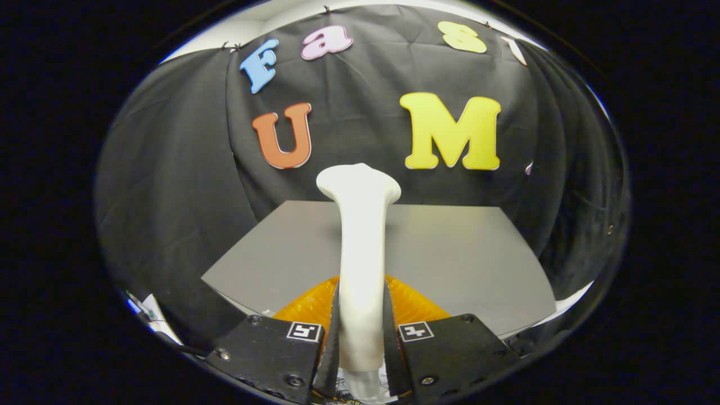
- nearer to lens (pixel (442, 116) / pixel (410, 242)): pixel (410, 242)
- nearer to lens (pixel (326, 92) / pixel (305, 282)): pixel (305, 282)
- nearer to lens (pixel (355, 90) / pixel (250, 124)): pixel (355, 90)
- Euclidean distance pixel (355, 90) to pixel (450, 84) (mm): 330
